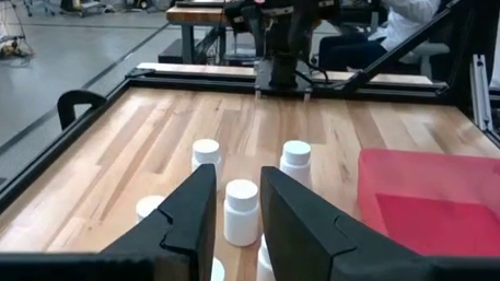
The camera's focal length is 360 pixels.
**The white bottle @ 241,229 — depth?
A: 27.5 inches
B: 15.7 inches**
B

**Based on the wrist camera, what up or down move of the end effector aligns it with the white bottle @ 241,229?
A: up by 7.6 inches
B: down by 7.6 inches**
B

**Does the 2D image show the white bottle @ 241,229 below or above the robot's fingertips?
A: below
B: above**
A

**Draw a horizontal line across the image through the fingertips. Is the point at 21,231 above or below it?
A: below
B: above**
A

